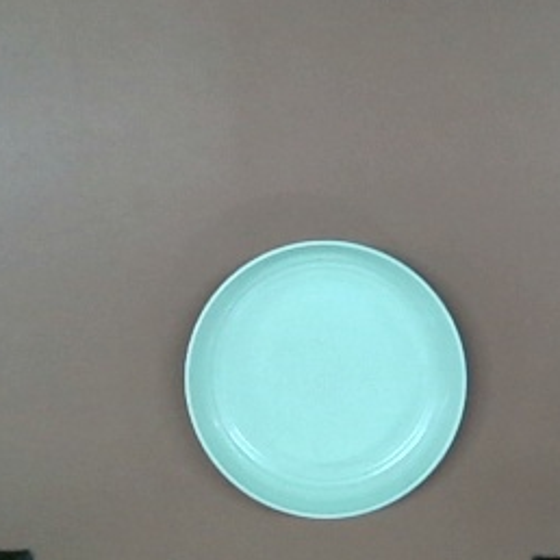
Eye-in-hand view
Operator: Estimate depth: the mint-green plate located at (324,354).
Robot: I'd estimate 61.1 cm.
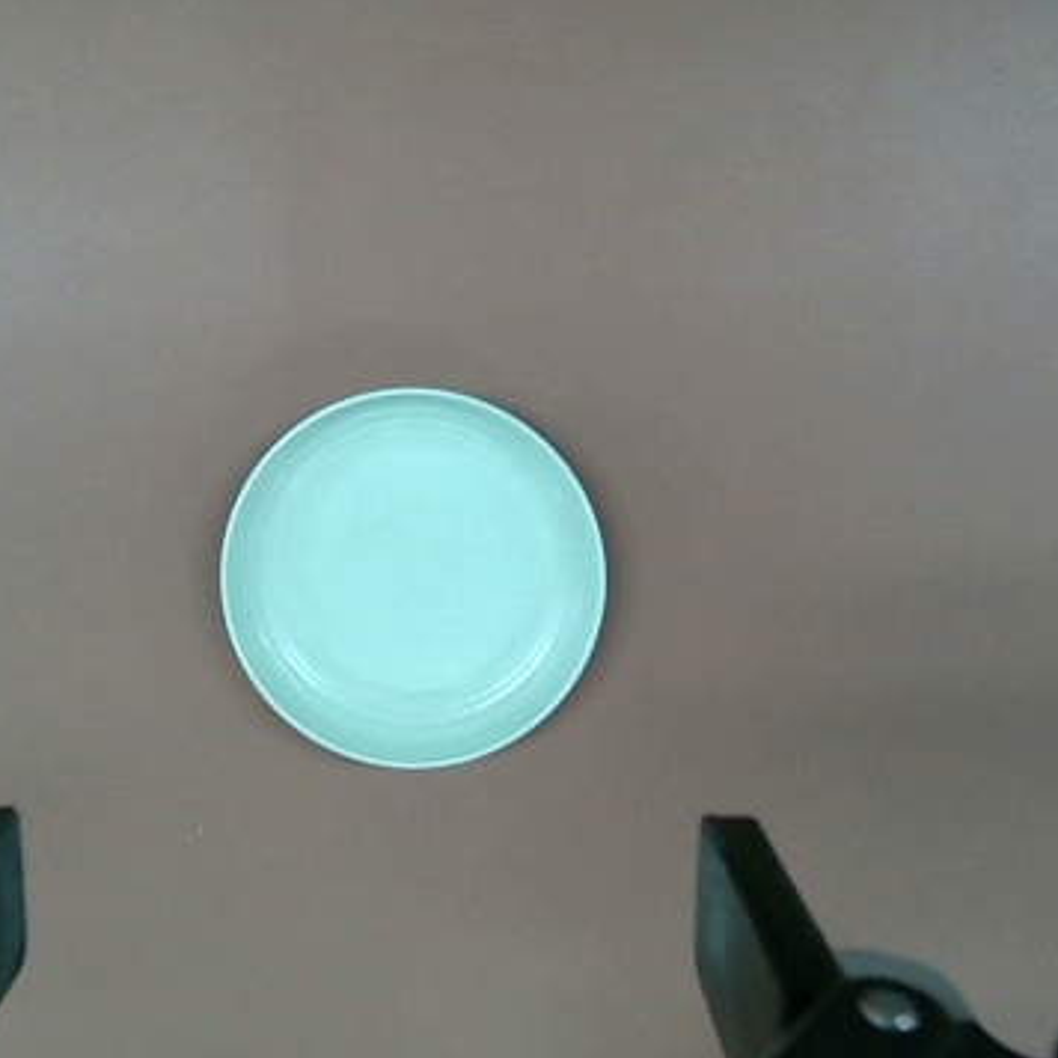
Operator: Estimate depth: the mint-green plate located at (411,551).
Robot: I'd estimate 61.2 cm.
